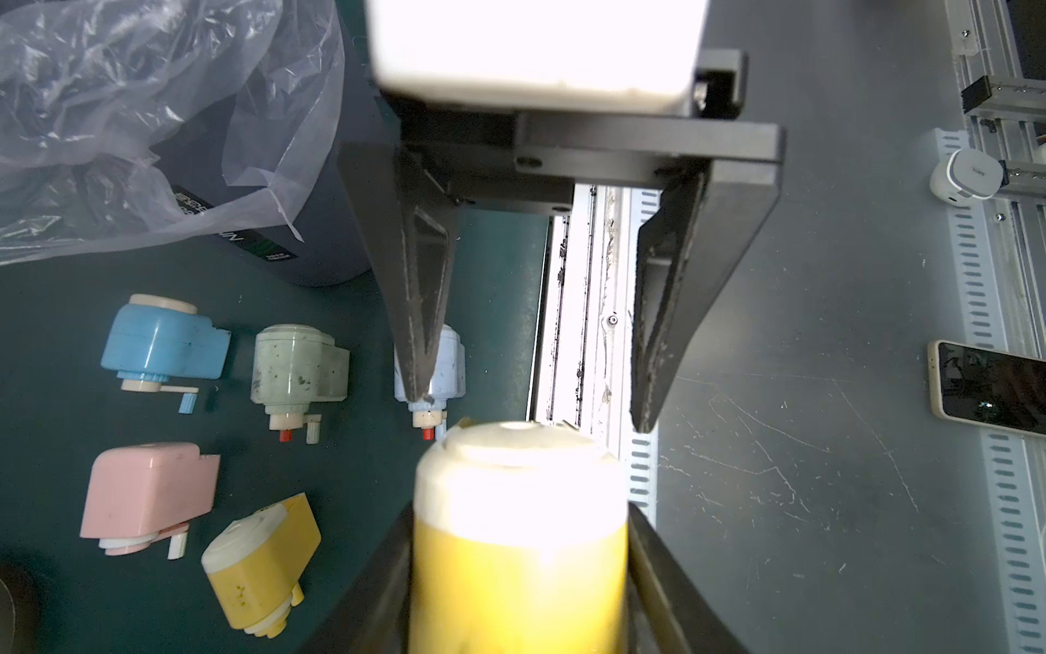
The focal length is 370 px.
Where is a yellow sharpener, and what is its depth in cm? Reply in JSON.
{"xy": [256, 559], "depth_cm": 27.8}
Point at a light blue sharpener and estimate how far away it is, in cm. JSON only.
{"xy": [165, 341], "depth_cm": 32.7}
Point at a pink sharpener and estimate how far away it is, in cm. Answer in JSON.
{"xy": [150, 489], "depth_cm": 29.8}
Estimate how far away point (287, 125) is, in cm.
20.7
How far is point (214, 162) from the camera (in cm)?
19.2
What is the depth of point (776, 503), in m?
0.362
